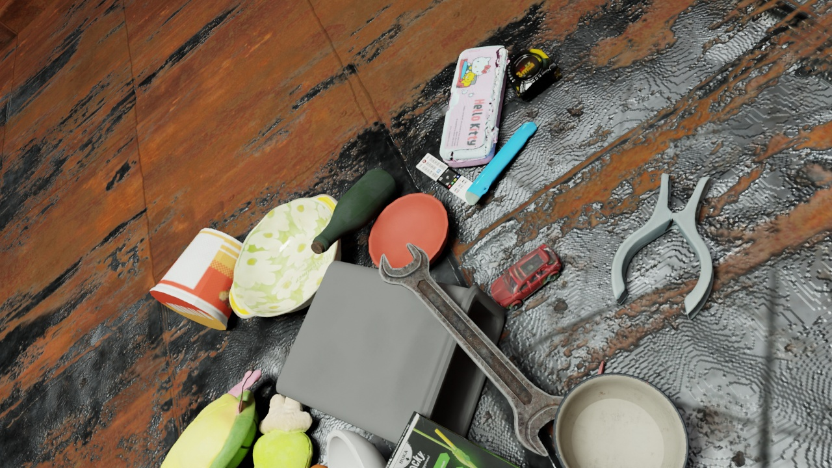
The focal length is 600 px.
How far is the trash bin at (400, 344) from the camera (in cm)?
71.5
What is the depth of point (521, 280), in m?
0.689
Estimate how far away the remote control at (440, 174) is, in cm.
84.5
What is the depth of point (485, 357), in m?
0.614
